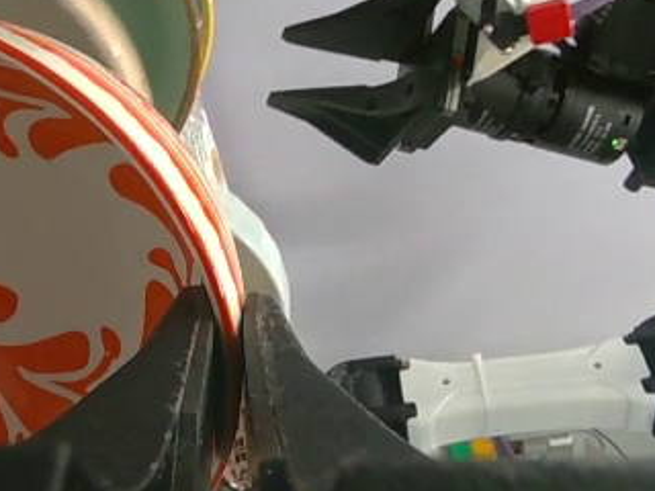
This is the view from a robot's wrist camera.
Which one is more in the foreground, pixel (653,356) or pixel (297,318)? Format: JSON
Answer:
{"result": "pixel (653,356)"}
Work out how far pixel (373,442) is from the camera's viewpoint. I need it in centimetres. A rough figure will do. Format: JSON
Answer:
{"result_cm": 8}
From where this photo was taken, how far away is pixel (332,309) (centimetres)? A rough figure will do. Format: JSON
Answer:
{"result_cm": 100}
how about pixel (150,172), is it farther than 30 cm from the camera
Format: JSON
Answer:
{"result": false}
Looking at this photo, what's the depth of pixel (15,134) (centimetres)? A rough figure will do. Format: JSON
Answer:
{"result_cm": 15}
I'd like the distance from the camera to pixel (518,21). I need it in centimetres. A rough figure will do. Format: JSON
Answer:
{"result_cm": 38}
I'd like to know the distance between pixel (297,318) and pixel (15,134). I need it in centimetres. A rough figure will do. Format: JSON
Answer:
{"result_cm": 87}
